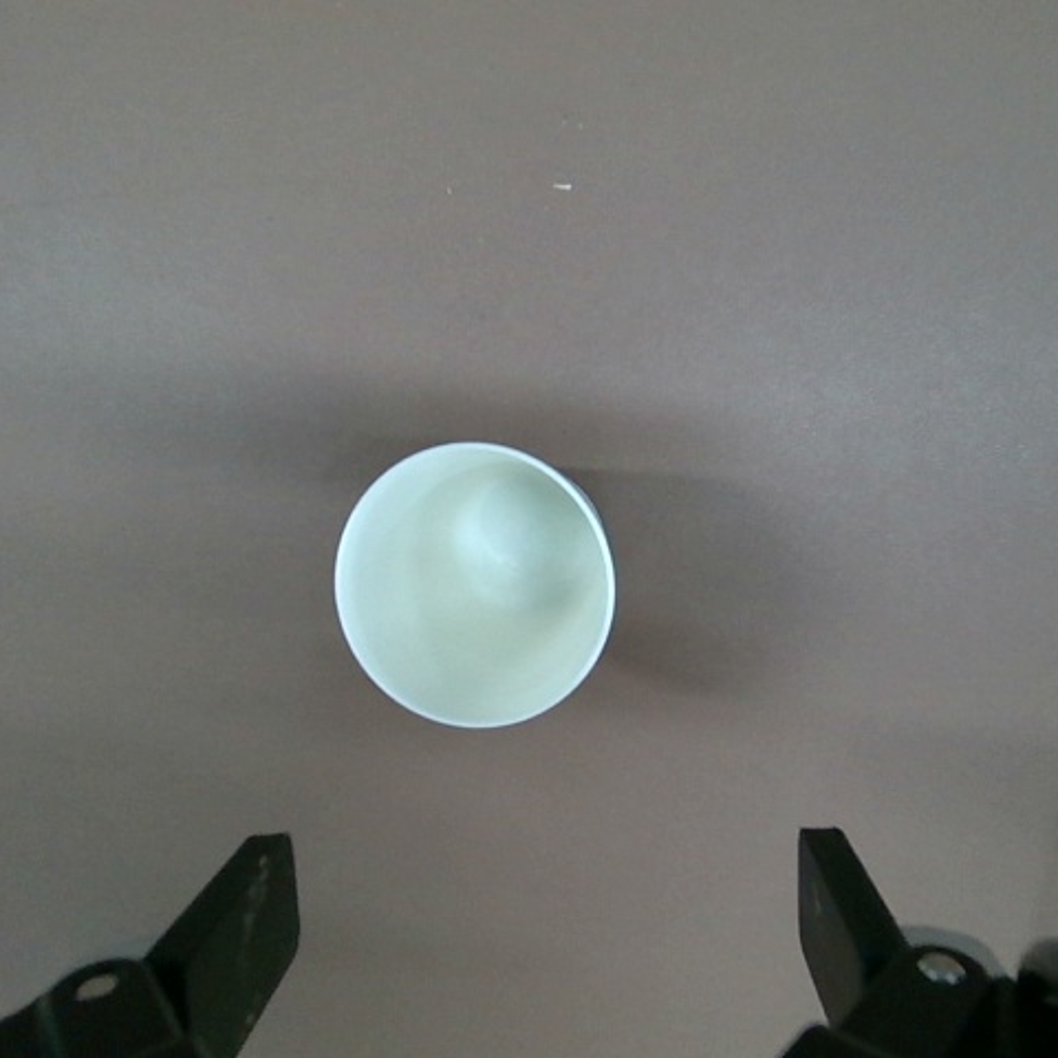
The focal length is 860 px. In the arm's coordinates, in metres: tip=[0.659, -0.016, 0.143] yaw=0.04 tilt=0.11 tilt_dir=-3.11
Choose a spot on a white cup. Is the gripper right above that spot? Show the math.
White cup: pixel (472, 574)
Going straight down, the gripper lands at: (611, 653)
Offset right in the picture ≈ -0.046 m
Offset up in the picture ≈ 0.031 m
Picture right, in the arm's axes = (cos(yaw), sin(yaw)) = (cos(0.04), sin(0.04)) = (0.999, 0.040)
Picture up, in the arm's axes = (-sin(yaw), cos(yaw)) = (-0.040, 0.999)
Move = offset right × picture right + offset up × picture up = -0.046 × (0.999, 0.040) + 0.031 × (-0.040, 0.999) = (-0.047, 0.029) m
Target = tip + move = (0.659, -0.016) + (-0.047, 0.029) = (0.612, 0.013) m
Length of the move = √((-0.047)² + 0.029²) = 0.055 m
Lined up (within 0.02 m)? 0.055 ≥ 0.02, so no
